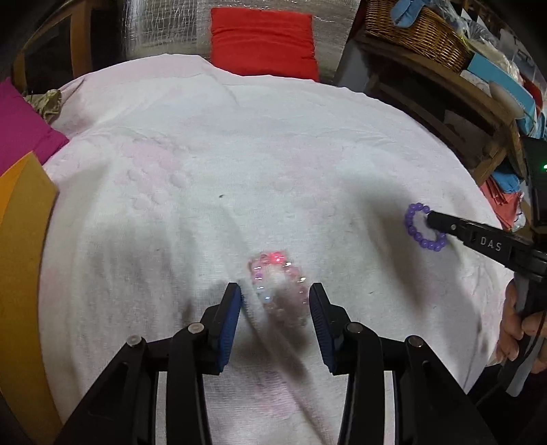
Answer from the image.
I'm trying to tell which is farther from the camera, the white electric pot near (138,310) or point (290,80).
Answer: no white electric pot visible
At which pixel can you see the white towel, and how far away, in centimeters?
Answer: (239,154), 21 cm
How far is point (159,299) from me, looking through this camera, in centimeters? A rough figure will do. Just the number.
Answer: 12
